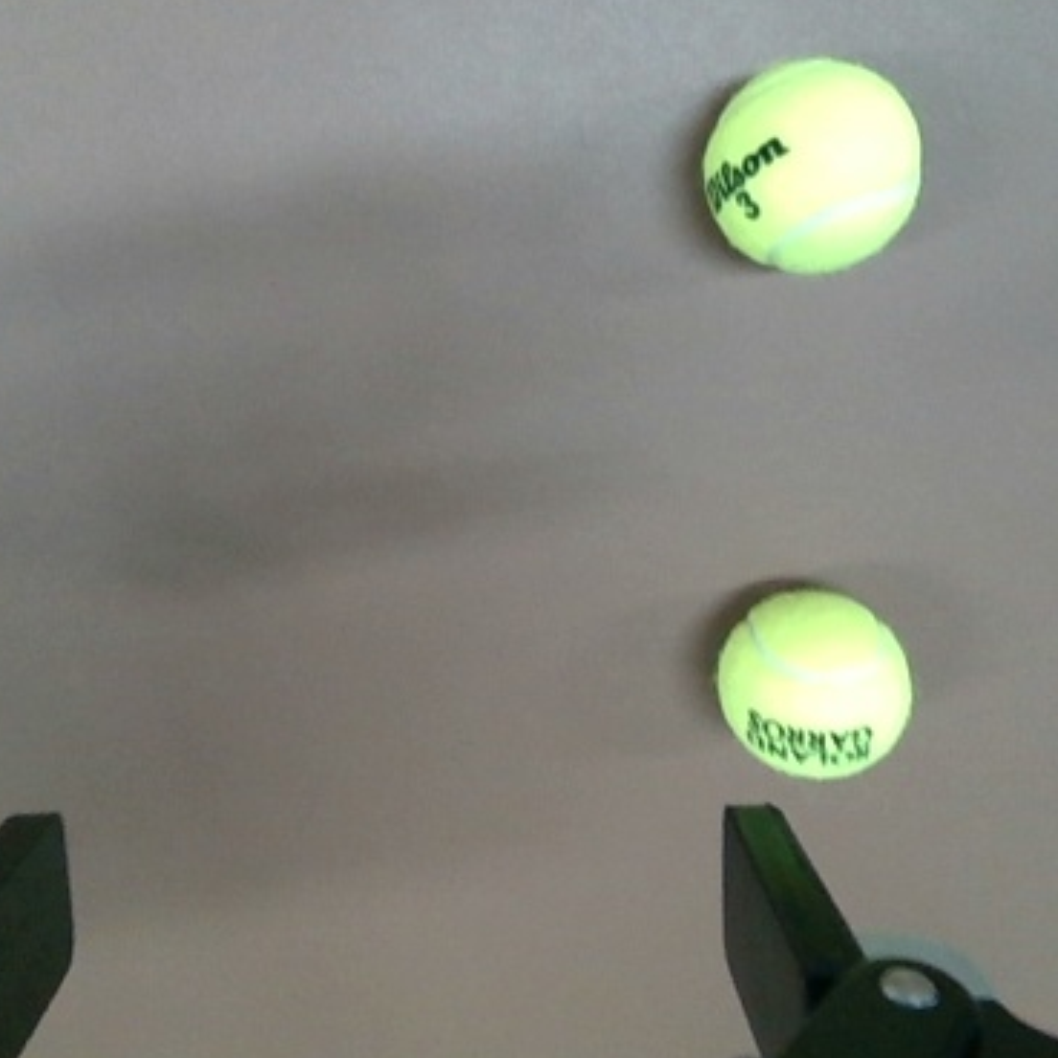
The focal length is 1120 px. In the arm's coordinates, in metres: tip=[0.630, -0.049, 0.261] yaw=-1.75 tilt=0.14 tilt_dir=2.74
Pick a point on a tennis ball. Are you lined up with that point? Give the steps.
Tennis ball: at (817, 145)
Spot straight below the gripper: (455, 408)
Gap right in the image ≈ 0.113 m
Gap up in the image ≈ 0.097 m
Image right, in the arm's axes = (cos(yaw), sin(yaw)) = (cos(-1.75), sin(-1.75)) = (-0.178, -0.984)
Image up, in the arm's axes = (-sin(yaw), cos(yaw)) = (0.984, -0.178)
Move = gap right × image right + gap up × image up = 0.113 × (-0.178, -0.984) + 0.097 × (0.984, -0.178) = (0.075, -0.128) m
New position = tip + move = (0.630, -0.049) + (0.075, -0.128) = (0.705, -0.177) m
Distance to move = √(0.075² + (-0.128)²) = 0.148 m
Lined up (within 0.02 m)? 0.148 ≥ 0.02, so no
